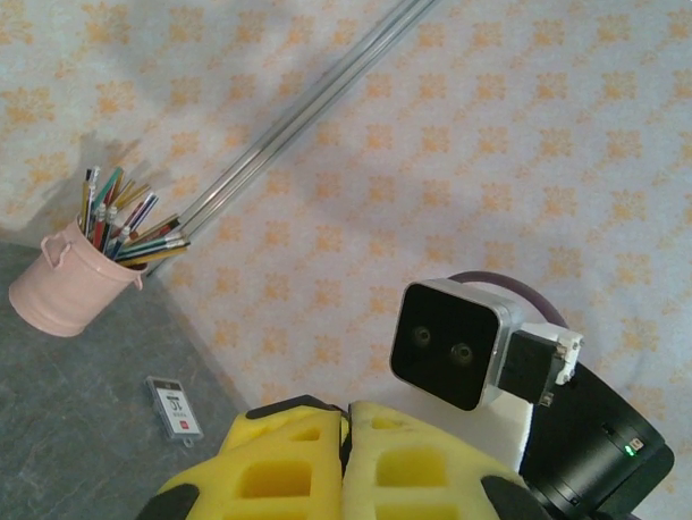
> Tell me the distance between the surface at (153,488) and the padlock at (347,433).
471 mm.
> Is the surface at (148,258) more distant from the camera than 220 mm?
Yes.
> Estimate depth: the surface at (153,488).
453 mm.
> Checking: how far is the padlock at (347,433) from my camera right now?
77 mm.
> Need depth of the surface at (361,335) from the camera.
731 mm.
